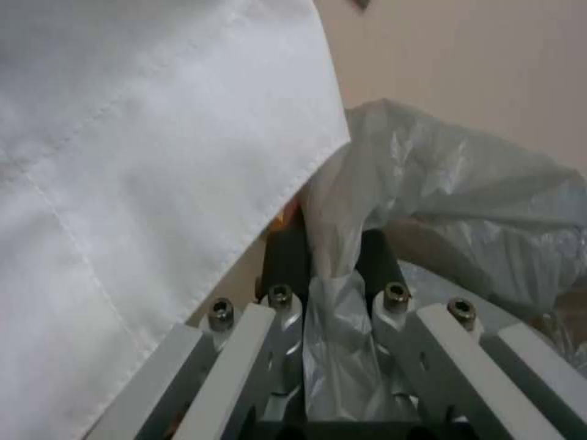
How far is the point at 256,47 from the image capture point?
0.07 m

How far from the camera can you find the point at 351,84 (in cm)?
59.9

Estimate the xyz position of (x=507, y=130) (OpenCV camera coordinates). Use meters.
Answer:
(0.454, -0.143, 0.631)

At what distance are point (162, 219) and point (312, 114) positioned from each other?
1.47 inches

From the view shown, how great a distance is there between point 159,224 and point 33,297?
2.2 centimetres

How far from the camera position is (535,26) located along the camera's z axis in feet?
1.89

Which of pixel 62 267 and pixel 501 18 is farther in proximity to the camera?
pixel 501 18

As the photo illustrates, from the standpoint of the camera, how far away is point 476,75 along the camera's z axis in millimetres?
600

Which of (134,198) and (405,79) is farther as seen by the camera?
(405,79)

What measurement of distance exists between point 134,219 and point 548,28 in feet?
2.58

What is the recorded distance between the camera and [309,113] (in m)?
0.07

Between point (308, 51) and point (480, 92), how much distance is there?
0.68 meters

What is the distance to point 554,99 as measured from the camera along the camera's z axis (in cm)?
61.4

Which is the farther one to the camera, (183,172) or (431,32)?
(431,32)

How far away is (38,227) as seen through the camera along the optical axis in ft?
0.18

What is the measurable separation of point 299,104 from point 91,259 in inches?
1.95

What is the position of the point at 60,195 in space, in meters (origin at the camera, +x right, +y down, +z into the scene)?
(-0.044, -0.003, 0.056)

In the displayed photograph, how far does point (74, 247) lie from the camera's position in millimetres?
56

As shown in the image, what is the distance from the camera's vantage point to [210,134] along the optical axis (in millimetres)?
66

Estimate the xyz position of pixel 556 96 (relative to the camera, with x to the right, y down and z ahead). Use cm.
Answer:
(54.0, -19.2, 61.2)

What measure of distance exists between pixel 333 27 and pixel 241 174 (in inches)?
22.66
